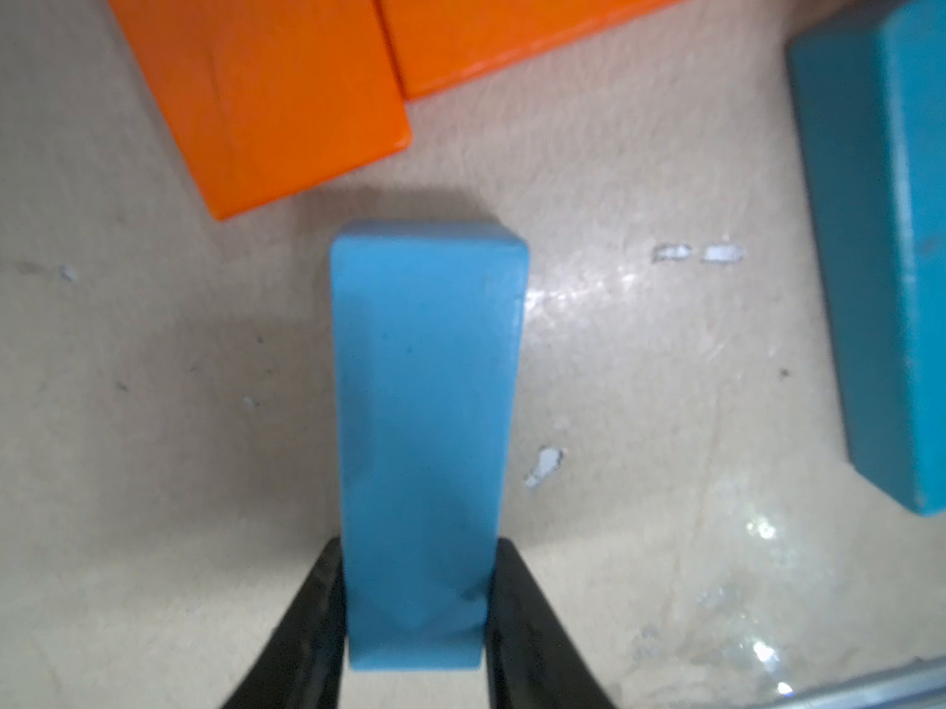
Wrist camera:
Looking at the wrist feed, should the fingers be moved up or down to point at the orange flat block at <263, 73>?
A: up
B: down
A
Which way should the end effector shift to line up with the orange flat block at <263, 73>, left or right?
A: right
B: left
B
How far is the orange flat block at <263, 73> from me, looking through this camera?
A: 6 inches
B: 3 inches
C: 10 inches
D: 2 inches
D
